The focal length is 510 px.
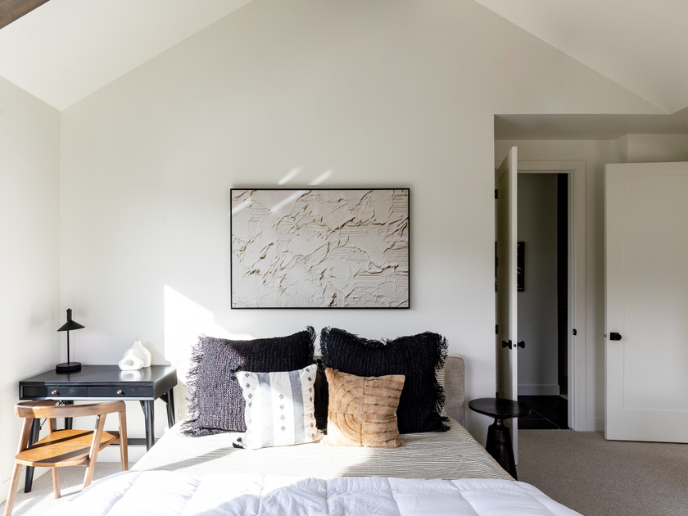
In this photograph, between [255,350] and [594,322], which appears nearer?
[255,350]

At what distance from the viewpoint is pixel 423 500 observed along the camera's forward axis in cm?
174

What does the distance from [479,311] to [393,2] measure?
6.86 feet

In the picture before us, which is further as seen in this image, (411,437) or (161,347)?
(161,347)

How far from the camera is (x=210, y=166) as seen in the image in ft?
10.7

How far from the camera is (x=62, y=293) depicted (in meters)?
3.26

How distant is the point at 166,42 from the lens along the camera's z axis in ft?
10.6

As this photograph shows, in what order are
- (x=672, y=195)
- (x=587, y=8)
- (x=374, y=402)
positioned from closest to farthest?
1. (x=374, y=402)
2. (x=587, y=8)
3. (x=672, y=195)

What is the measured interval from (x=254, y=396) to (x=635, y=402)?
9.81ft

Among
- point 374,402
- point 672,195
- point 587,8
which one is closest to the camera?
point 374,402

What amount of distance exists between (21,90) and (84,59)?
401mm

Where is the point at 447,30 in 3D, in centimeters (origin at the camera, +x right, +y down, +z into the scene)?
(67, -148, 335)

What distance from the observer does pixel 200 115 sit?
3.28 metres

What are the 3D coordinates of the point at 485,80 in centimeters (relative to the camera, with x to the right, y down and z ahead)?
(92, -116, 335)

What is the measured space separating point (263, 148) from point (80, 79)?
120cm

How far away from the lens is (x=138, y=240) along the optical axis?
3.26 m

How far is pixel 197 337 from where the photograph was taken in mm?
3202

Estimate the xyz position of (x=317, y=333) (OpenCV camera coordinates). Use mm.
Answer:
(-175, 494, 3278)

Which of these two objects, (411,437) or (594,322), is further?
(594,322)

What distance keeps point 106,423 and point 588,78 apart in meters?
3.90

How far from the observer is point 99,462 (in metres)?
3.26

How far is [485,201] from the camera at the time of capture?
10.8 feet

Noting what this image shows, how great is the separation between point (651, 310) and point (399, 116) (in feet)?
7.97
